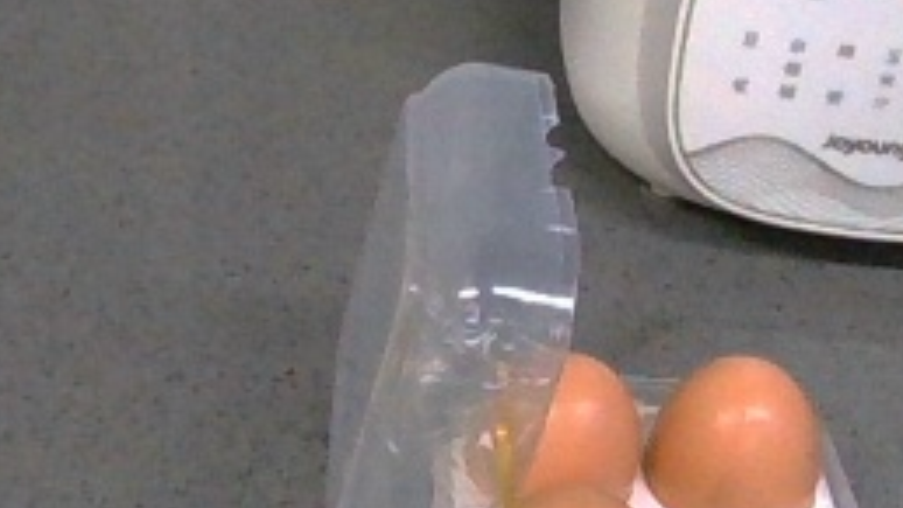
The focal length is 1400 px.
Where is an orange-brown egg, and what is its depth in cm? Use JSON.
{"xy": [740, 429], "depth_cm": 32.8}
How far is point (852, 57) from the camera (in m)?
0.442
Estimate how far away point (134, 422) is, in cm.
40.4
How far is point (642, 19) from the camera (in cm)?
46.9
